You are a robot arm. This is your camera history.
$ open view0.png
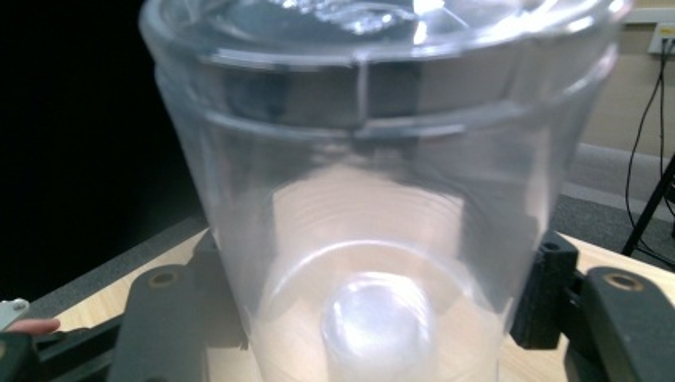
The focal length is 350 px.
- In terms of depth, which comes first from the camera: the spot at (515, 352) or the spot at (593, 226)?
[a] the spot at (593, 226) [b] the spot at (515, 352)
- b
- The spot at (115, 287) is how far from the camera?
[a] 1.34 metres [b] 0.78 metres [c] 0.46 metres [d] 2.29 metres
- c
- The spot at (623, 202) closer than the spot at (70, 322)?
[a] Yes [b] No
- b
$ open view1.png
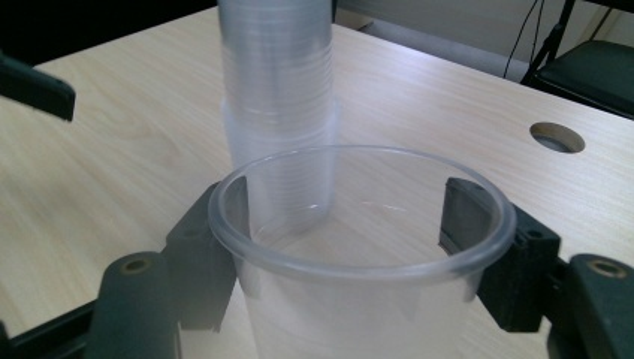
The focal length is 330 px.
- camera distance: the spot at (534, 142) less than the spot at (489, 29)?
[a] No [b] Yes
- b
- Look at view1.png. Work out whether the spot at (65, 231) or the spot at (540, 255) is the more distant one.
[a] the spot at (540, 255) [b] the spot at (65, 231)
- b
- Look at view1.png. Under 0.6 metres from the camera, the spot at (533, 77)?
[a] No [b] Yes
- a
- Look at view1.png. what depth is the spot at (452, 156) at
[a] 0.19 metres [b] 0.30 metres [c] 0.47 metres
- b
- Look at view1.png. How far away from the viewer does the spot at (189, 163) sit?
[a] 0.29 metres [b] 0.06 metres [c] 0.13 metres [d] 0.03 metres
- a
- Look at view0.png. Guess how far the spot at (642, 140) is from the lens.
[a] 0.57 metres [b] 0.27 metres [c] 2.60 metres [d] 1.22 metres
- d
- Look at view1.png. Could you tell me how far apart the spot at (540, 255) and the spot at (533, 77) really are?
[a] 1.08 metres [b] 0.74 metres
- a
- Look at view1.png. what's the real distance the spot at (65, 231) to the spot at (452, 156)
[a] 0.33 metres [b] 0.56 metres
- a
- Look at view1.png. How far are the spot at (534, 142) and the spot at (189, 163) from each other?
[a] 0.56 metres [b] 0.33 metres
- b
